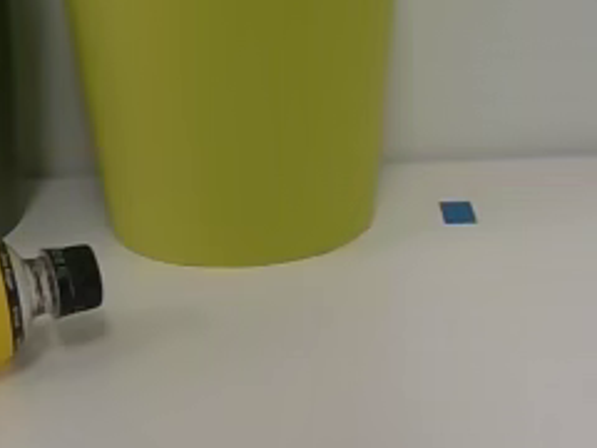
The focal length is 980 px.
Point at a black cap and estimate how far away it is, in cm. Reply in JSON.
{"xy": [75, 275], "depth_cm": 43.3}
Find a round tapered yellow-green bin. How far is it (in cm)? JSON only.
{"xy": [230, 11], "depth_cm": 45.7}
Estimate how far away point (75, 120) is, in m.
0.681
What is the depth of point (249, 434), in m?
0.378
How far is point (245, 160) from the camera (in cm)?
49.8
